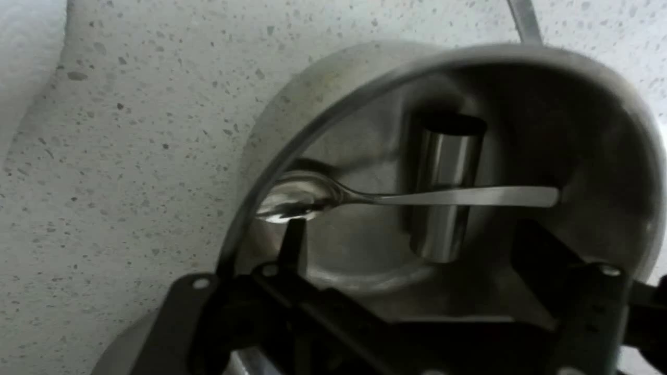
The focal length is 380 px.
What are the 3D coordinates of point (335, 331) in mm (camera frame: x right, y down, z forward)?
(0, 31, 83)

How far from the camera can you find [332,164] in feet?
0.70

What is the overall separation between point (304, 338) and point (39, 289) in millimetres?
202

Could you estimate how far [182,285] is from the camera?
105mm

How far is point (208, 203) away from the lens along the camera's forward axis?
0.706ft

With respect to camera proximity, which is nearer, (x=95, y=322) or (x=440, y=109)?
(x=440, y=109)

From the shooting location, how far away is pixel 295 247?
0.13m

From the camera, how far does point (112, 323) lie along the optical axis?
0.24 metres

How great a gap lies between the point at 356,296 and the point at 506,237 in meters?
0.10

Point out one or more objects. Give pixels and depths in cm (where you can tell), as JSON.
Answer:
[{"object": "spoon", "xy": [406, 199]}, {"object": "short steel tube", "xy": [444, 229], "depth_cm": 21.0}]

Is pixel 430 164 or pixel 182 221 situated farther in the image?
pixel 182 221

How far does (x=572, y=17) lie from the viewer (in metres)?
0.21

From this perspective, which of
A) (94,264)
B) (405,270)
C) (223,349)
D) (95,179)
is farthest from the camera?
(405,270)

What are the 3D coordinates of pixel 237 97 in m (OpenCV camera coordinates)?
(-0.050, -0.046, 0.193)

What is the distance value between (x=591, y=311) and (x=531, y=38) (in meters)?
0.17

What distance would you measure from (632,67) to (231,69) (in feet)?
0.78

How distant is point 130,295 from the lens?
230 mm

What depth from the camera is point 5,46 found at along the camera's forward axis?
156mm
